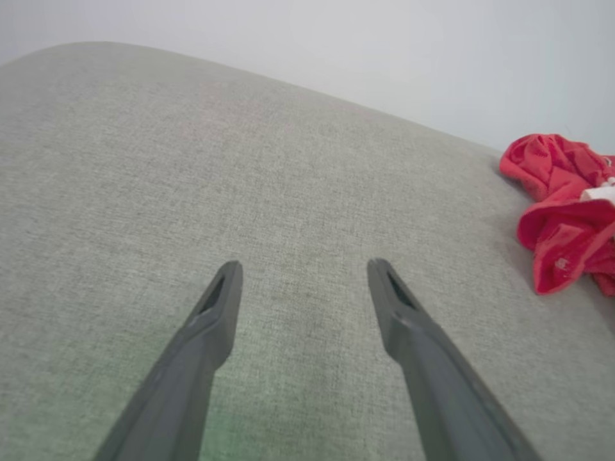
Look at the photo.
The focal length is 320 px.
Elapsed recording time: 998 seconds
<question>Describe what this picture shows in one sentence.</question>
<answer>Two dark gripper fingers reach over a mostly bare grey surface, with a crumpled red item and a bit of white at the right edge.</answer>
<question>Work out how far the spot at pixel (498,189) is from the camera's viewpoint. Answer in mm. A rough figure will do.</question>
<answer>Looks like 280 mm.</answer>
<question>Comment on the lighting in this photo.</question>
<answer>The lighting is soft and fairly even, with no harsh shadows.</answer>
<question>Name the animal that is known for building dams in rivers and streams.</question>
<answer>The beaver</answer>
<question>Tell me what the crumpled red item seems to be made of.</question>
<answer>It seems to be made of soft fabric.</answer>
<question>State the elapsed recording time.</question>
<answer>998 seconds</answer>
